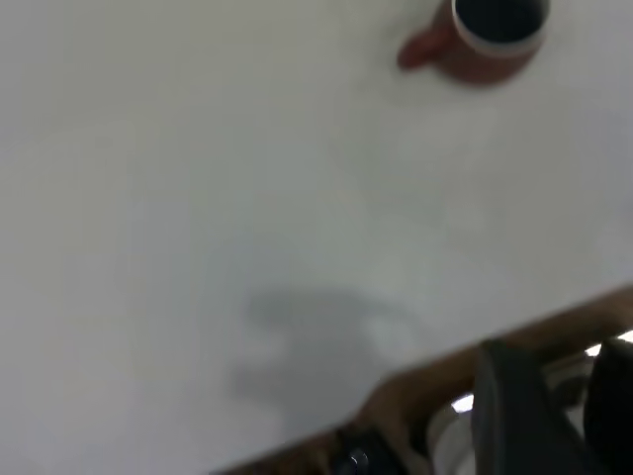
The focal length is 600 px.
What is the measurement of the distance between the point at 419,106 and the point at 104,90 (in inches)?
11.40

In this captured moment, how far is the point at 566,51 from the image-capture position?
54.8cm

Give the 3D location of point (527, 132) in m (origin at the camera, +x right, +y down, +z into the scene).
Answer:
(0.183, -0.101, 0.546)

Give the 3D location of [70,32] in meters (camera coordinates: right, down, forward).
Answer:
(-0.234, -0.197, 0.567)

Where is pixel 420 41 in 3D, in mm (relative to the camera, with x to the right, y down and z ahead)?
(77, -161, 482)

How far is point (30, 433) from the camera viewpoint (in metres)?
0.55

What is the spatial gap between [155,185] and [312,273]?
16.4 centimetres

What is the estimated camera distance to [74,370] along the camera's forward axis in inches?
21.54

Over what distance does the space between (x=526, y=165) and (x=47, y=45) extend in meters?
0.45

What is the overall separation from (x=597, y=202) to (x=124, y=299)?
0.43 meters

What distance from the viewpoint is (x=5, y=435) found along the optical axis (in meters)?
0.55

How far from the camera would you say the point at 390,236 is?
545 millimetres

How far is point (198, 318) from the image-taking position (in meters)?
0.55

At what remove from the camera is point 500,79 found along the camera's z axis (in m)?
0.54

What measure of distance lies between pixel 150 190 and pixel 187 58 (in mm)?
126

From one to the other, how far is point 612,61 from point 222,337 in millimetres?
428

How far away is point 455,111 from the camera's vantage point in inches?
21.63

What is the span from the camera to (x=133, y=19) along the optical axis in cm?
56.6
